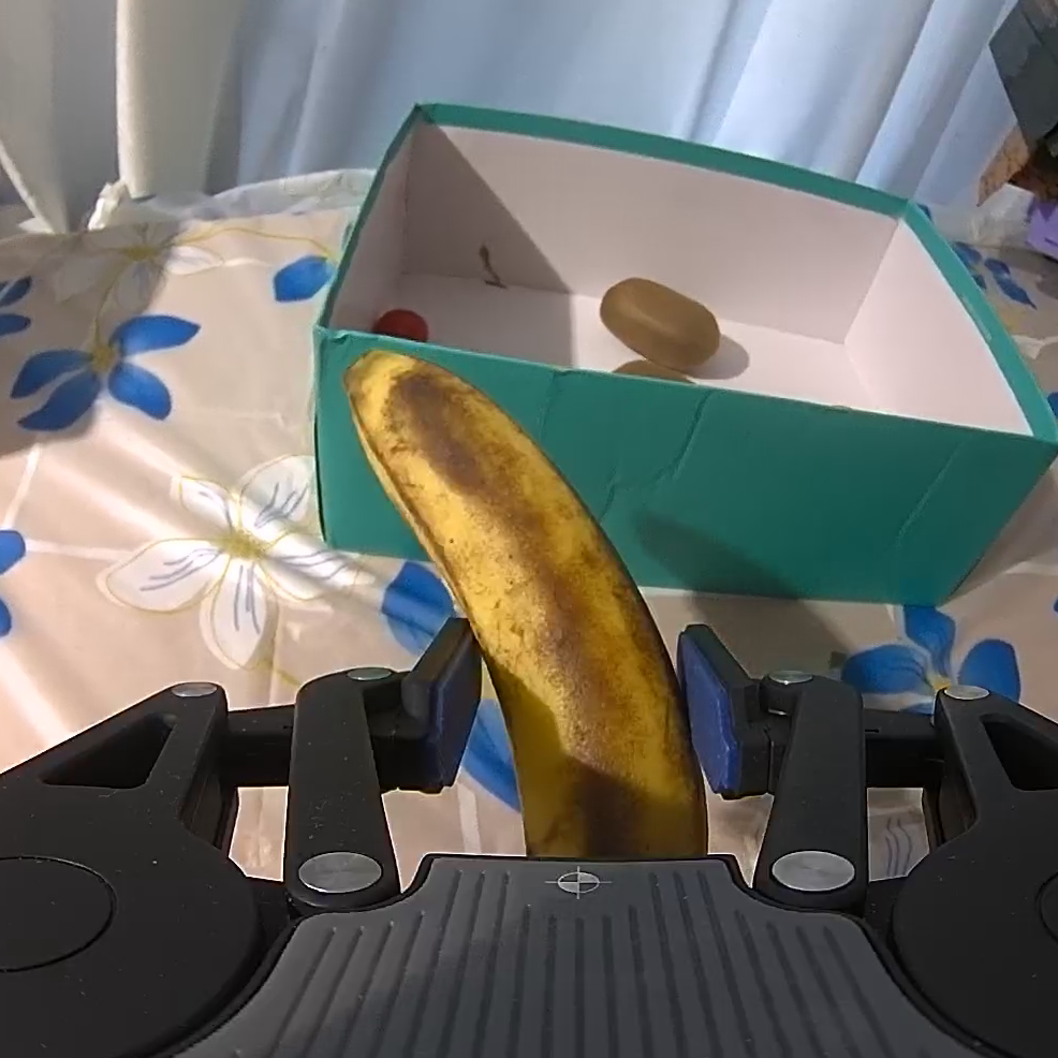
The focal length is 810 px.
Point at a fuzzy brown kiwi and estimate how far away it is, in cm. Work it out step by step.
Position in the image: (660, 323)
Opposite edges: (602, 296), (715, 352)
Apparent size = √((715 − 602)² + (352 − 296)²) = 126 px
Physical size ≈ 6.7 cm
Depth = focal length × physical size ÷ apparent size = 810 × 6.7 ÷ 126 = 43.1 cm
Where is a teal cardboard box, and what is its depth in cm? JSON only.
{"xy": [681, 479], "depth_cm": 28.1}
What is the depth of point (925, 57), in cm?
60.7
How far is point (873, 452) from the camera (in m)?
0.274
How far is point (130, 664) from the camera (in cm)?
25.4
